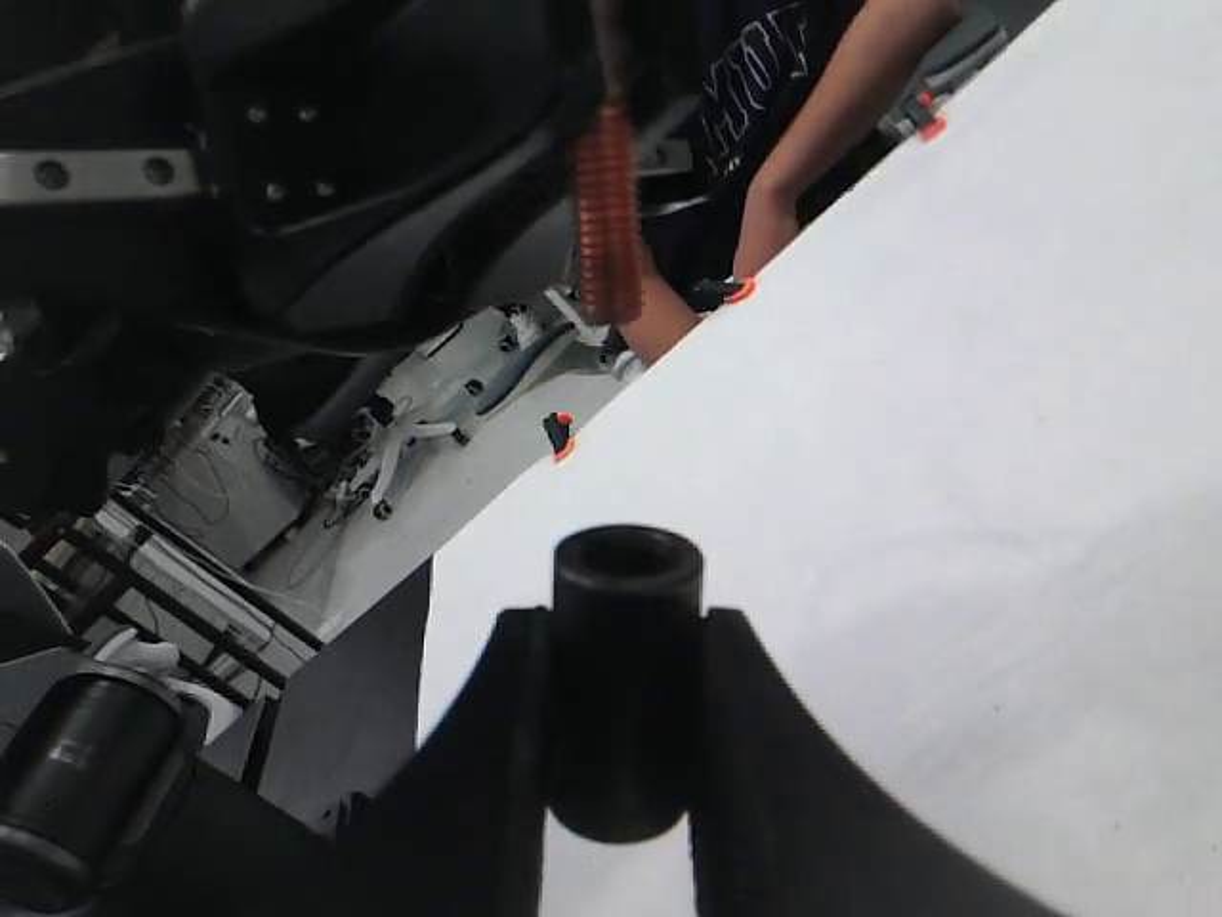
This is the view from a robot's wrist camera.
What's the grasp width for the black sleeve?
17 millimetres.
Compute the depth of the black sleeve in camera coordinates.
104 millimetres.
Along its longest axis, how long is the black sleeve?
36 millimetres.
